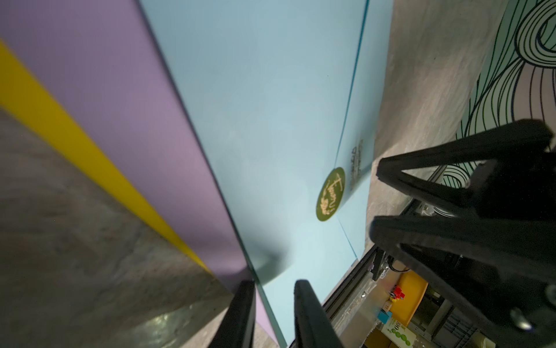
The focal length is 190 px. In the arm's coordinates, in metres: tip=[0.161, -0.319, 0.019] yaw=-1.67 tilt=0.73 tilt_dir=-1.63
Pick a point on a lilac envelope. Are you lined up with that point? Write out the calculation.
Lilac envelope: at (135, 105)
Spot straight below the gripper: (259, 271)
Offset right in the image ~ -0.035 m
Offset up in the image ~ 0.081 m
Image right, in the arm's axes = (cos(yaw), sin(yaw)) = (cos(-1.67), sin(-1.67)) = (-0.099, -0.995)
Image up, in the arm's axes = (-sin(yaw), cos(yaw)) = (0.995, -0.099)
Move = offset right * image right + offset up * image up = -0.035 * (-0.099, -0.995) + 0.081 * (0.995, -0.099) = (0.084, 0.027) m
New position = tip + move = (0.161, -0.319) + (0.084, 0.027) = (0.245, -0.292) m
Distance to move = sqrt(0.084**2 + 0.027**2) = 0.088 m
Lined up (within 0.02 m)? 0.088 >= 0.02, so no
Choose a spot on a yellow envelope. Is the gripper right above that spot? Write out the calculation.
Yellow envelope: at (75, 129)
Spot straight below the gripper: (259, 271)
Offset right in the image ~ -0.047 m
Offset up in the image ~ 0.078 m
Image right, in the arm's axes = (cos(yaw), sin(yaw)) = (cos(-1.67), sin(-1.67)) = (-0.099, -0.995)
Image up, in the arm's axes = (-sin(yaw), cos(yaw)) = (0.995, -0.099)
Move = offset right * image right + offset up * image up = -0.047 * (-0.099, -0.995) + 0.078 * (0.995, -0.099) = (0.082, 0.039) m
New position = tip + move = (0.161, -0.319) + (0.082, 0.039) = (0.243, -0.280) m
Distance to move = sqrt(0.082**2 + 0.039**2) = 0.091 m
Lined up (within 0.02 m)? 0.091 >= 0.02, so no
